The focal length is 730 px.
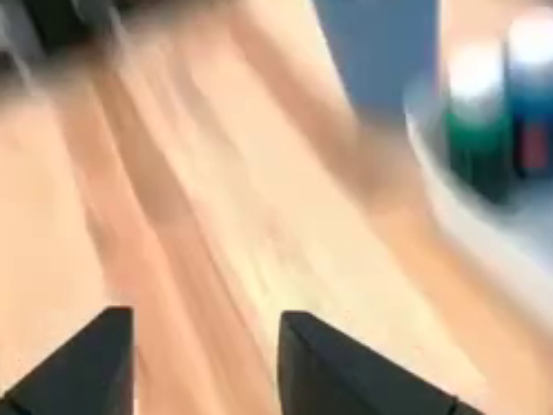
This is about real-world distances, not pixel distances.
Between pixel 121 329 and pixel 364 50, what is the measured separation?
16.54 inches

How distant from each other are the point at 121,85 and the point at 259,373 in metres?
0.357

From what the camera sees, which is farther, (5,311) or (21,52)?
(21,52)

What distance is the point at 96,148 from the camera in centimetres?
61.2

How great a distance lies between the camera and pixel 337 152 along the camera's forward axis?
536 mm

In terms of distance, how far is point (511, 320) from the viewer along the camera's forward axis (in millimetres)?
411

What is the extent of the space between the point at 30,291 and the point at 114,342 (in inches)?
17.59

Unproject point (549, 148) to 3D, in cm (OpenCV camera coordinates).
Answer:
(14.6, -3.2, 43.2)

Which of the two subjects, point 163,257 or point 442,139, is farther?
point 163,257

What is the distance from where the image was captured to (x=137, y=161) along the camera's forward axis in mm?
584

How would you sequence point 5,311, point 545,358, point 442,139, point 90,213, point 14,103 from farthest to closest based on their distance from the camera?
point 14,103, point 90,213, point 5,311, point 442,139, point 545,358

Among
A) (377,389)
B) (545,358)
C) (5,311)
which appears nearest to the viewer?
(377,389)

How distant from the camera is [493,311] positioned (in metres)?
0.417

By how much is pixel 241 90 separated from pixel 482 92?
10.33 inches

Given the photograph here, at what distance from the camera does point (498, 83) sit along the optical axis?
1.304ft

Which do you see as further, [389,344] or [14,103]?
[14,103]

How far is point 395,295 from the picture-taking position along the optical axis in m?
0.438

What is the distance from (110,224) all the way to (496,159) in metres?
0.270

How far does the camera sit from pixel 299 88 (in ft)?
1.974

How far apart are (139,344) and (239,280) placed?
0.077 metres

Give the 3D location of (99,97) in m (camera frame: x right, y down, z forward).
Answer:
(-0.167, -0.104, 0.666)

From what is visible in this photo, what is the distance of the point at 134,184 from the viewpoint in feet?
1.855

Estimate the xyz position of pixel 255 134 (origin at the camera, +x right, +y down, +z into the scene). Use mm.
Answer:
(-19, -56, 573)
